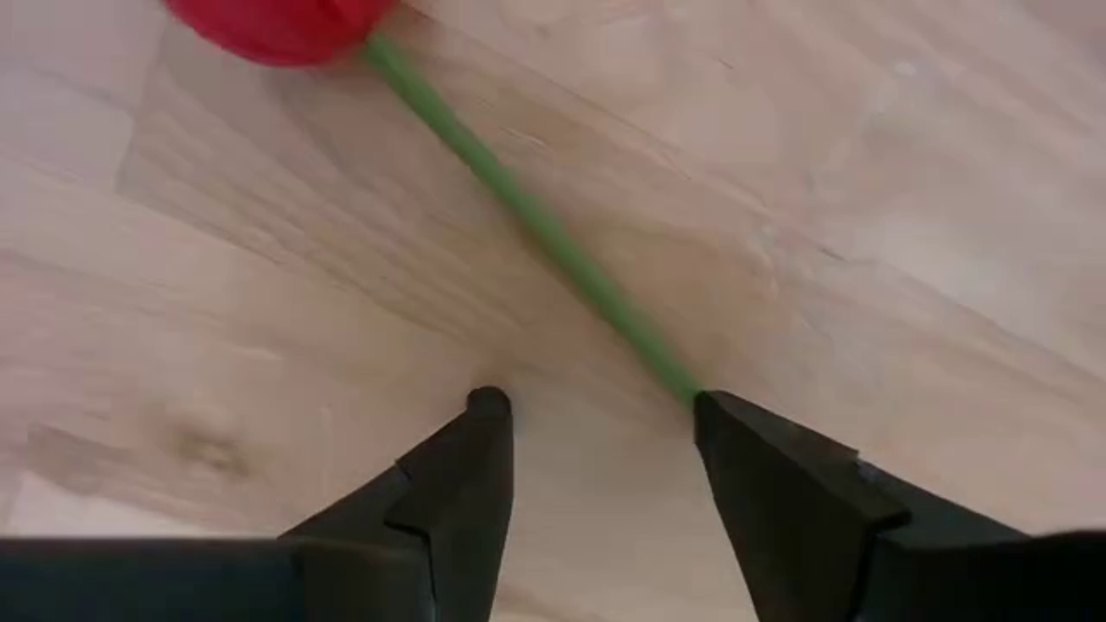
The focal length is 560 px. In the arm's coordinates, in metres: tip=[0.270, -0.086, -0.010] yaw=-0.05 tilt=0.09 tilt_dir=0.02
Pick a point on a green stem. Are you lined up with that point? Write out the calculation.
Green stem: at (538, 225)
Where the gripper would land: (599, 384)
Gap right in the picture: about -0.013 m
Gap up in the picture: about 0.035 m
Picture right, in the arm's axes = (cos(yaw), sin(yaw)) = (cos(-0.05), sin(-0.05)) = (0.999, -0.050)
Picture up, in the arm's axes = (-sin(yaw), cos(yaw)) = (0.050, 0.999)
Move = gap right * picture right + gap up * picture up = -0.013 * (0.999, -0.050) + 0.035 * (0.050, 0.999) = (-0.011, 0.036) m
Target = tip + move = (0.270, -0.086) + (-0.011, 0.036) = (0.259, -0.050) m
Length of the move = sqrt((-0.011)^2 + 0.036^2) = 0.038 m
Lined up (within 0.02 m)? 0.038 >= 0.02, so no
